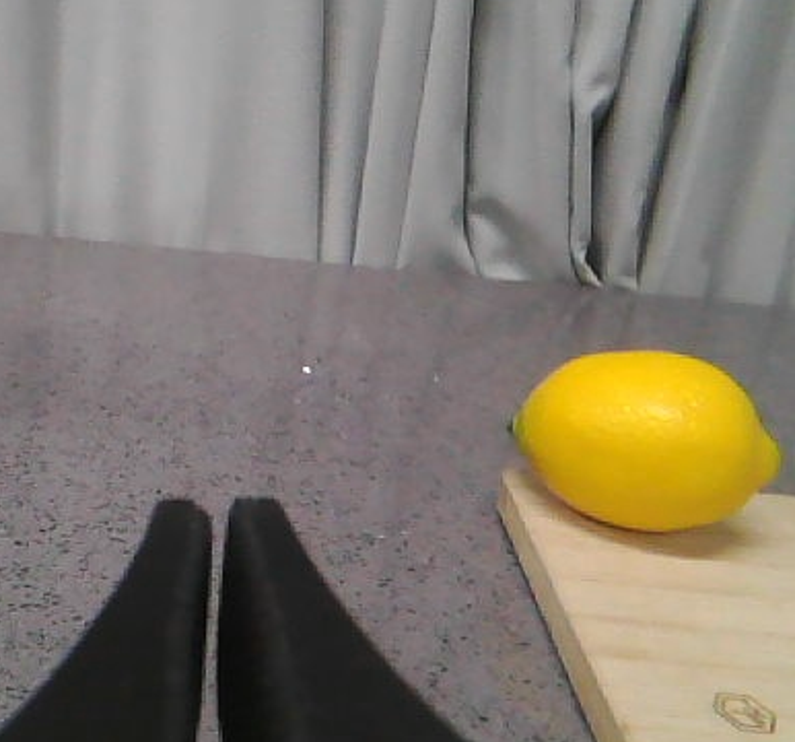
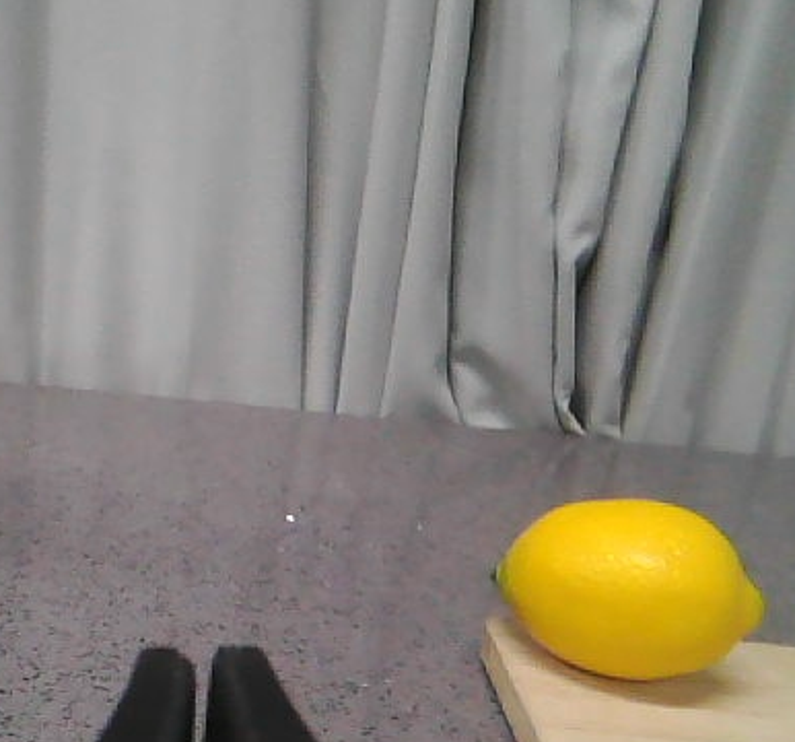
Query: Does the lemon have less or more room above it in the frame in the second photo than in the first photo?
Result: more
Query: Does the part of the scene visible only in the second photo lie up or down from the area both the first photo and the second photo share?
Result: up
